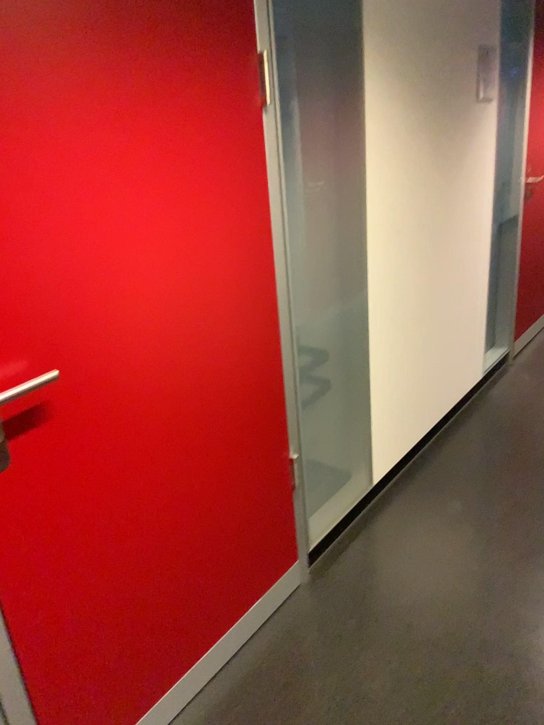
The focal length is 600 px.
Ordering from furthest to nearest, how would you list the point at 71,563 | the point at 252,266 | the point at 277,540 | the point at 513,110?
the point at 513,110 > the point at 277,540 > the point at 252,266 > the point at 71,563

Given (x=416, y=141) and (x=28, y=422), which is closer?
(x=28, y=422)

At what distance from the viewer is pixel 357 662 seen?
5.72ft

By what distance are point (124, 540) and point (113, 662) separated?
299 mm

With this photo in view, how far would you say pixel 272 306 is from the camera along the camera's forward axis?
1720 mm

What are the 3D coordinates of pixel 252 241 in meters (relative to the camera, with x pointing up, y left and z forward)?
(0.30, 0.05, 1.60)

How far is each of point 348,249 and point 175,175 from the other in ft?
2.82

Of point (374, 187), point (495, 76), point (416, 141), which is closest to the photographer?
point (374, 187)

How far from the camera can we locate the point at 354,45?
1978 millimetres

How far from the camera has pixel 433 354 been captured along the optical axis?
2.76m

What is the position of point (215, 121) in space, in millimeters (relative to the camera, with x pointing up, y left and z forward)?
(549, 131, 1417)

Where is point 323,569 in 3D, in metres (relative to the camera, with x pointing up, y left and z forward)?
(-0.76, -0.18, 2.12)

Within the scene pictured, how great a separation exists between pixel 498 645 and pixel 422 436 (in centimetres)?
117

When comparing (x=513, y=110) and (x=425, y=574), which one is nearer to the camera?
(x=425, y=574)

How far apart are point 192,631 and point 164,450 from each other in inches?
22.4

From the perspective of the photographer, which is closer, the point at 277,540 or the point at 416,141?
the point at 277,540

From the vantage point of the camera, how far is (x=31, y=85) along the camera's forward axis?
1040 mm

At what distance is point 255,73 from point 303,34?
51 centimetres

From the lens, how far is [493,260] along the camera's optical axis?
11.2 feet

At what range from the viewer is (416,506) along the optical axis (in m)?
2.43

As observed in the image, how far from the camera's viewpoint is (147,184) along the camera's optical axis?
1280mm

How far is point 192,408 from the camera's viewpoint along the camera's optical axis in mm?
1500

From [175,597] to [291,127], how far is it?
1311mm
